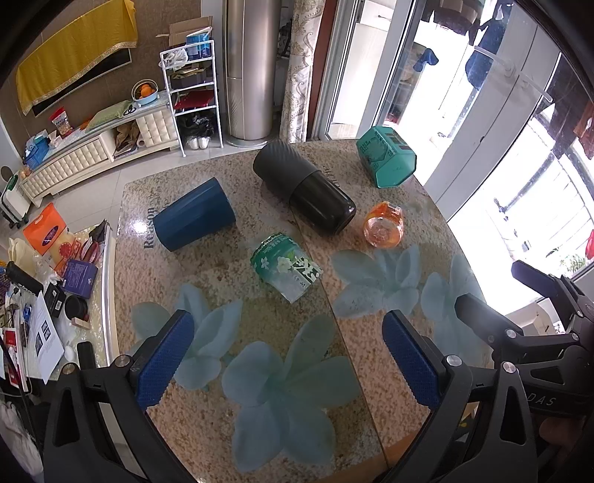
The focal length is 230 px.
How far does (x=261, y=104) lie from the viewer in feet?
4.46

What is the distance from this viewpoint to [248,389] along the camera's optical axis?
248 millimetres

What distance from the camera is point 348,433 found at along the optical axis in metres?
0.23

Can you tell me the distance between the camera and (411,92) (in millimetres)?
1268

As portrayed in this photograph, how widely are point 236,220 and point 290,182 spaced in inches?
4.26

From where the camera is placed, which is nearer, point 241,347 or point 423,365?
point 423,365

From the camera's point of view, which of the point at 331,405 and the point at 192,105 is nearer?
the point at 331,405

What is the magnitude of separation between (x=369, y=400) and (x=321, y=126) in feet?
5.72

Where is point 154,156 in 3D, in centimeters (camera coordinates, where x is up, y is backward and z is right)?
(71.4, -146.6, -109.0)

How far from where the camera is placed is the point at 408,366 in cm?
8.0

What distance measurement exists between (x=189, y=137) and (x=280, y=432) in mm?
1787

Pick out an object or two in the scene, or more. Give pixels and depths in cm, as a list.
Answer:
- teal hexagonal cup [386, 162]: 36.8 cm
- green printed cup [286, 266]: 26.8 cm
- orange cup [382, 230]: 33.2 cm
- speckled table [208, 427]: 21.4 cm
- dark blue cup [195, 219]: 29.8 cm
- black tumbler [303, 191]: 32.9 cm

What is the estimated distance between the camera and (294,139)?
155.7cm

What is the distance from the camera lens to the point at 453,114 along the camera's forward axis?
1.71 m

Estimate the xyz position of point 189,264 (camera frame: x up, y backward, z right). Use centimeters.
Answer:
(-2.6, -32.2, -15.6)

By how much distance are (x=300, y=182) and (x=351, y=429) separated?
1.191ft

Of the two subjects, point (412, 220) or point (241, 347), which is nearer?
point (241, 347)

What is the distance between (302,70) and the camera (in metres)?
1.09
